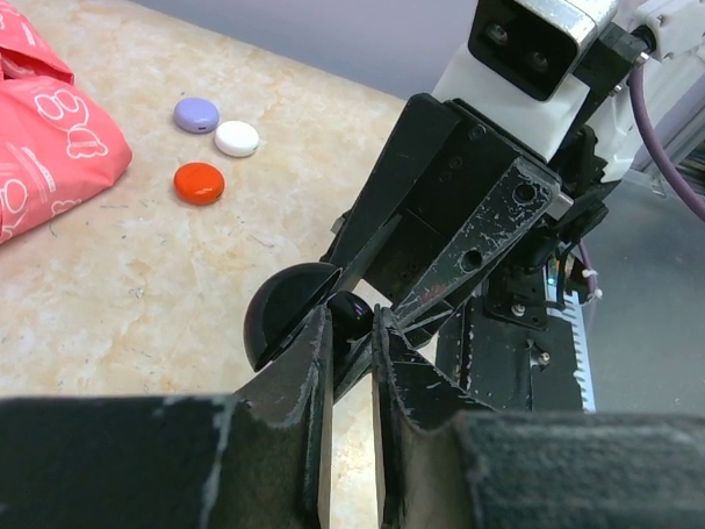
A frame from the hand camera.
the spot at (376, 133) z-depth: 24 inches
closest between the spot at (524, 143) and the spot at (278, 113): The spot at (524, 143)
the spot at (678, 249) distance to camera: 24 inches
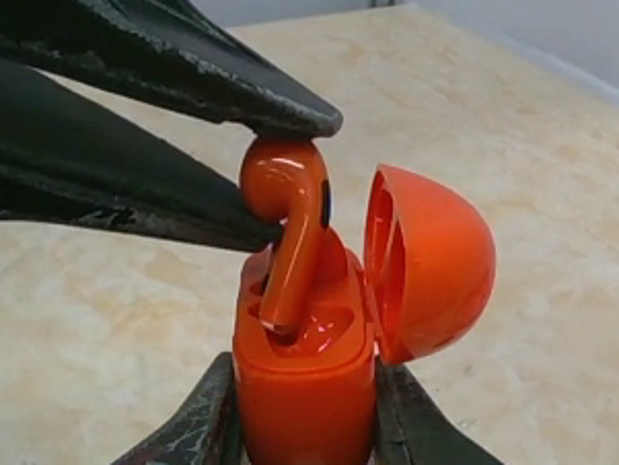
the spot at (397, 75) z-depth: 29 inches
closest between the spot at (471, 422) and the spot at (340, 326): The spot at (340, 326)
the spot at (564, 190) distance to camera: 23 inches
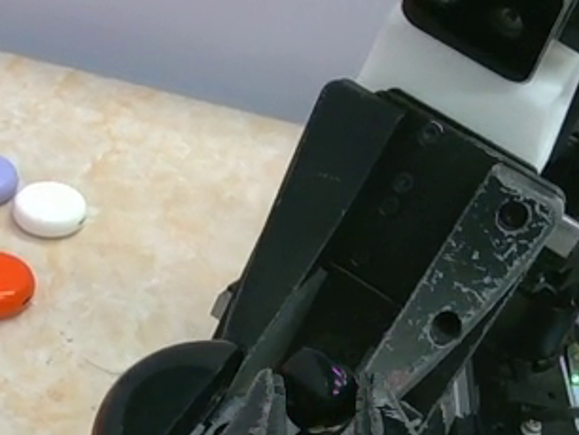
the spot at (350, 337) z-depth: 9 inches
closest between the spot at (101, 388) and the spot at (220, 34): The spot at (101, 388)
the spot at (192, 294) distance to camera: 20 inches
